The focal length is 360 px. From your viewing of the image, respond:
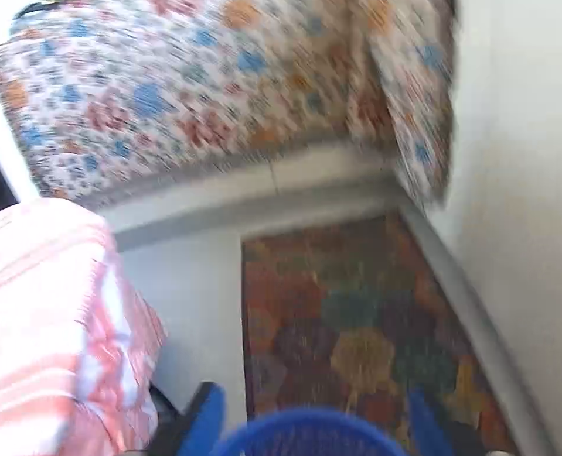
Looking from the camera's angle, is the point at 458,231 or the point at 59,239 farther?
the point at 458,231

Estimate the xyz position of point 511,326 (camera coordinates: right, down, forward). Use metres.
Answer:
(0.400, 0.159, 0.516)

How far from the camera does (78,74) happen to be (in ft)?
2.527

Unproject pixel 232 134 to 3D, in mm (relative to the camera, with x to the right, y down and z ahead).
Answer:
(-131, -251, 941)

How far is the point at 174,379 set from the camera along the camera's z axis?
71.0 centimetres

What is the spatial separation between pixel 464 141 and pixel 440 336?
0.402 metres

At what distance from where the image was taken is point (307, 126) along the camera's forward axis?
955 millimetres

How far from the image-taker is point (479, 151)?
55.2 centimetres

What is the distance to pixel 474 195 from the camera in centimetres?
59.4

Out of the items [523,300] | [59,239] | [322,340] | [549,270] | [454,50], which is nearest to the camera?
[59,239]

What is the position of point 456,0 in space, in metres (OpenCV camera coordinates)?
(0.278, -0.408, 0.474)

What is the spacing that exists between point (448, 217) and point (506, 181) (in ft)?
0.794

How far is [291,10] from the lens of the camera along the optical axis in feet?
2.499

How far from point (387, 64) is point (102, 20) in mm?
680

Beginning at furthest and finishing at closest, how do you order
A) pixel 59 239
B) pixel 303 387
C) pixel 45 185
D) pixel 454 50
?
pixel 45 185
pixel 303 387
pixel 454 50
pixel 59 239

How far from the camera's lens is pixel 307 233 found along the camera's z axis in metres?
1.048

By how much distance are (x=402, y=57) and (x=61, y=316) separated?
2.339ft

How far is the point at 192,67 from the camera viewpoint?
2.685 ft

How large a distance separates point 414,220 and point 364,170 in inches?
8.38

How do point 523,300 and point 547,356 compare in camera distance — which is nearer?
point 547,356

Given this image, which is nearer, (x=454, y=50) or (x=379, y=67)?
(x=454, y=50)

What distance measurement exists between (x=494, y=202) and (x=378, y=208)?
1.850 ft

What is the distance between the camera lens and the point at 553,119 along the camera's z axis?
1.146ft
